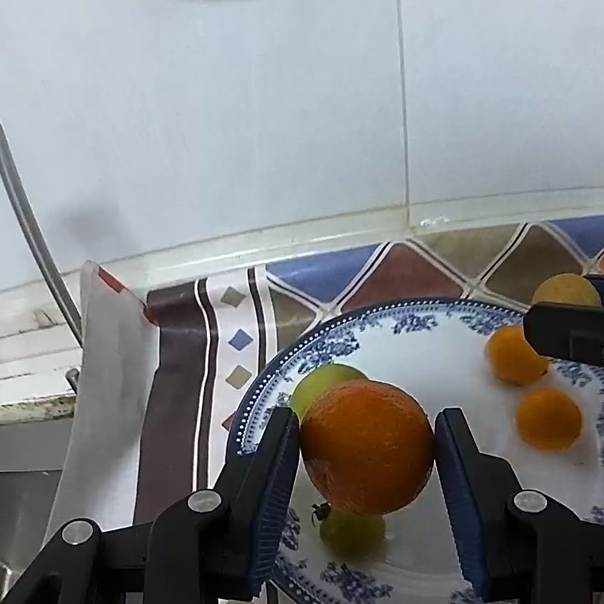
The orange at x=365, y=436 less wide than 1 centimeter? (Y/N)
N
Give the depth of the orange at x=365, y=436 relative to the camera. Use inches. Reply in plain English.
Along the camera's viewing axis, the orange at x=365, y=436 is 4.2 inches out.
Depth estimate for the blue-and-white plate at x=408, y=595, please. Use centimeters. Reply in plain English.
Looking through the camera, the blue-and-white plate at x=408, y=595 is about 15.0 centimeters away.
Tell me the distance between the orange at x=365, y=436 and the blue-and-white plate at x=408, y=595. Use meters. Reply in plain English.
The real-world distance between the orange at x=365, y=436 and the blue-and-white plate at x=408, y=595 is approximately 0.097 meters.
